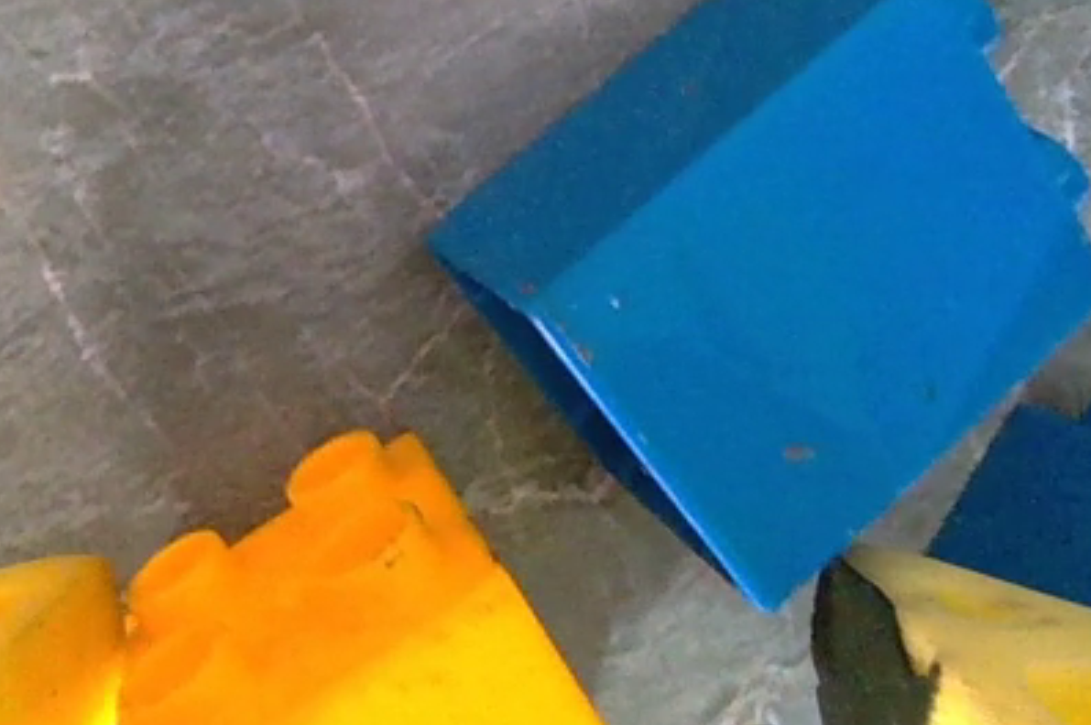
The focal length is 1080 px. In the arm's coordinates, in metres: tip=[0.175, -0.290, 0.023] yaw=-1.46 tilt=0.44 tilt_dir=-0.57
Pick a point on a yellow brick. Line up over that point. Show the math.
Yellow brick: at (322, 633)
Going straight down, the gripper lands at: (420, 547)
Offset right in the picture ≈ -0.014 m
Offset up in the picture ≈ 0.009 m (measured parallel to the ground, though from here the point appears below the landing spot)
Picture right, in the arm's axes = (cos(yaw), sin(yaw)) = (cos(-1.46), sin(-1.46)) = (0.111, -0.994)
Picture up, in the arm's axes = (-sin(yaw), cos(yaw)) = (0.994, 0.111)
Move = offset right · picture right + offset up · picture up = -0.014 · (0.111, -0.994) + 0.009 · (0.994, 0.111) = (0.007, 0.015) m
Goal = tip + move = (0.175, -0.290) + (0.007, 0.015) = (0.182, -0.275) m
Length of the move = √(0.007² + 0.015²) = 0.017 m
Lined up before moving (within 0.02 m)? 0.017 < 0.02, so yes
